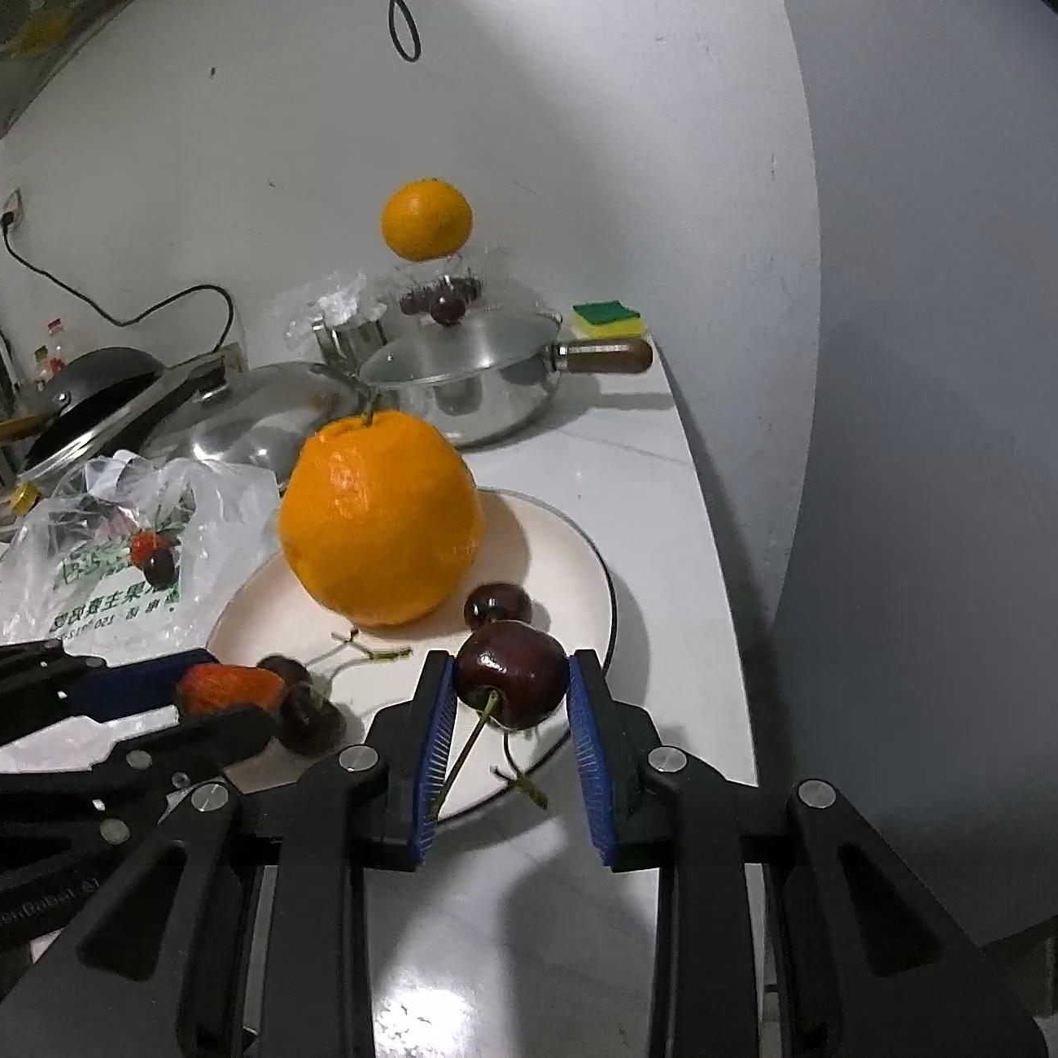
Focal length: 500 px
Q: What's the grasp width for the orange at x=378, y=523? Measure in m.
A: About 0.084 meters.
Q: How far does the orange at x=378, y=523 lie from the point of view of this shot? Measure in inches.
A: About 7.1 inches.
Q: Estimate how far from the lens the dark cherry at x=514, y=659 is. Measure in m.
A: Estimated at 0.112 meters.
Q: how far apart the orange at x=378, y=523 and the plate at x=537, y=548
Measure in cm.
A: Straight line: 8.5 centimeters.
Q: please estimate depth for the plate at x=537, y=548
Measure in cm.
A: It's about 23.8 centimeters away.
